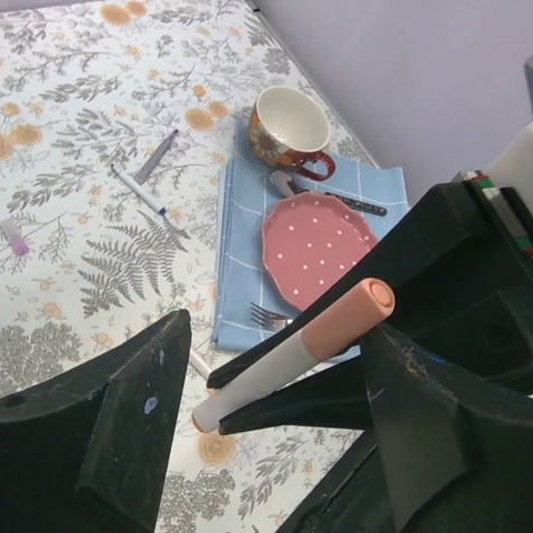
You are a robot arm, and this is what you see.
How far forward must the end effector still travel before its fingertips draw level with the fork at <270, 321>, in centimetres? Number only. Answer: 21.3
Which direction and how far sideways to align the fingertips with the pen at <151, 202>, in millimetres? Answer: 156 left
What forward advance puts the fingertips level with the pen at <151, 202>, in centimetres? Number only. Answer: 32.3
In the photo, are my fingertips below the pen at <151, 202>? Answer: yes
